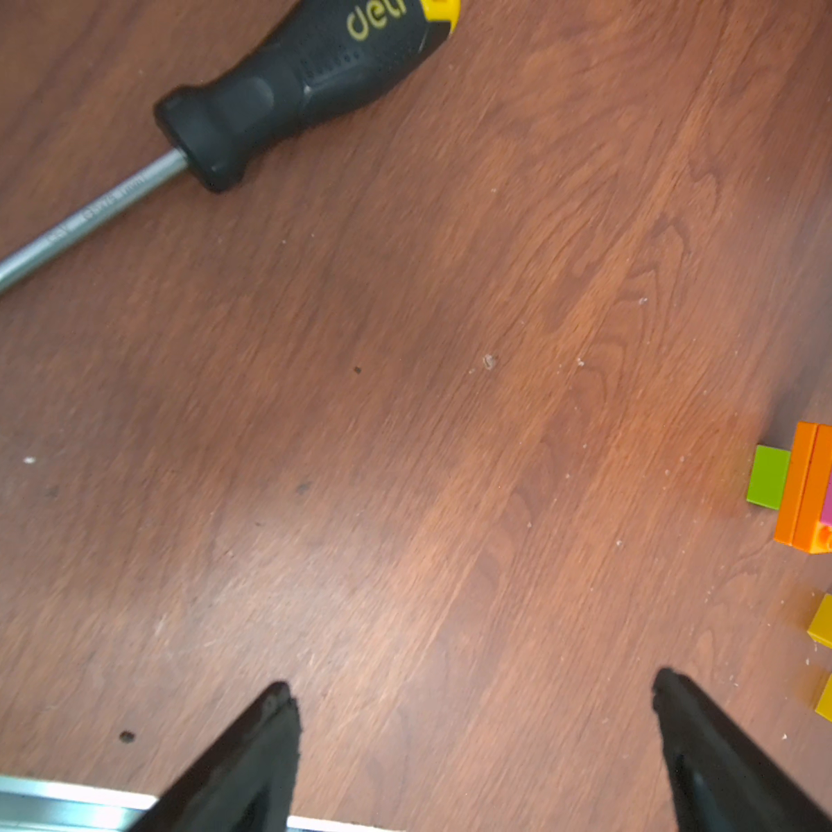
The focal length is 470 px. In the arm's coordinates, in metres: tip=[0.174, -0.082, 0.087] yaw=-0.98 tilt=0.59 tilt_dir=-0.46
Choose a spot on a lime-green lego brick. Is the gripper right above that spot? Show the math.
Lime-green lego brick: pixel (772, 460)
Where the gripper would land: (365, 538)
Gap right in the image ≈ 0.231 m
Gap up in the image ≈ -0.002 m
Image right, in the arm's axes = (cos(yaw), sin(yaw)) = (cos(-0.98), sin(-0.98)) = (0.557, -0.830)
Image up, in the arm's axes = (-sin(yaw), cos(yaw)) = (0.830, 0.557)
Move = gap right × image right + gap up × image up = 0.231 × (0.557, -0.830) + (-0.002) × (0.830, 0.557) = (0.127, -0.193) m
Target = tip + move = (0.174, -0.082) + (0.127, -0.193) = (0.301, -0.275) m
Length of the move = √(0.127² + (-0.193)²) = 0.231 m
Lined up (within 0.02 m)? 0.231 ≥ 0.02, so no
